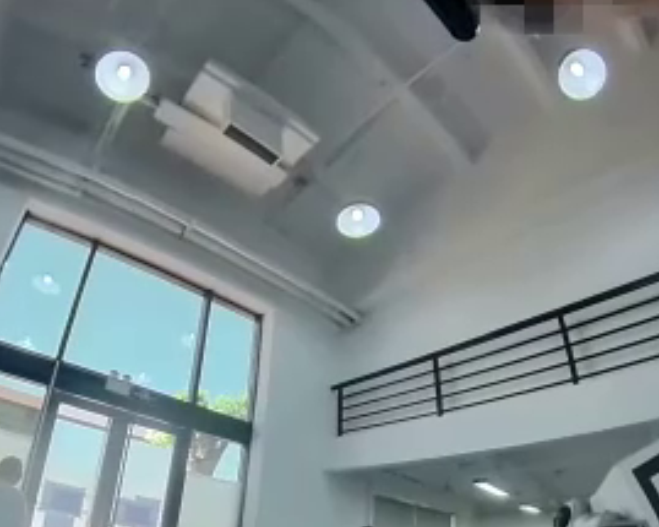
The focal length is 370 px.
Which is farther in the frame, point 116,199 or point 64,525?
point 116,199

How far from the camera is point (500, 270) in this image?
15.339 feet

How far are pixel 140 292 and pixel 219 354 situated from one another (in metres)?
1.268

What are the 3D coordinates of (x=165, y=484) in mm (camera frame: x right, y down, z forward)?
(-1604, 2244, 3117)

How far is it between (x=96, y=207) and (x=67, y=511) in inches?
136.32

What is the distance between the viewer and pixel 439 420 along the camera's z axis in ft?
13.573

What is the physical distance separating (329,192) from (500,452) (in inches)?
151.59

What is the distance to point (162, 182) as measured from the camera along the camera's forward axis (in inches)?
182.29

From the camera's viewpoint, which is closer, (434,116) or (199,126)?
(199,126)

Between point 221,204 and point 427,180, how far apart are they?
9.284ft

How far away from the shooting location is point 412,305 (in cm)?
529.0

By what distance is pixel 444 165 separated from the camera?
5582mm

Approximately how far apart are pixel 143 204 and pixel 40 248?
1.289 meters

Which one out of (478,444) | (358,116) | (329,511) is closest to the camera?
(478,444)

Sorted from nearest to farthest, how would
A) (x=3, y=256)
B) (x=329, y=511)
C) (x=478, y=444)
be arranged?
(x=3, y=256), (x=478, y=444), (x=329, y=511)

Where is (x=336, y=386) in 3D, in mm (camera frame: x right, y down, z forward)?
(167, 1701, 5309)

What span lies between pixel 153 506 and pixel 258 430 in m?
1.634

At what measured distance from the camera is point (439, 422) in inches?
162.12

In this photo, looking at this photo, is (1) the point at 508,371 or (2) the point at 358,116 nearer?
(1) the point at 508,371

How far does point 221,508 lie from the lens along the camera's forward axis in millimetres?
3427

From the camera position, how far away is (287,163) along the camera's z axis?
14.467ft

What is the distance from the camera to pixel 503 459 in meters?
4.094

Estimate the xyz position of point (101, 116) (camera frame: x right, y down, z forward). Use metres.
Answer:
(-2.542, -2.017, 4.197)
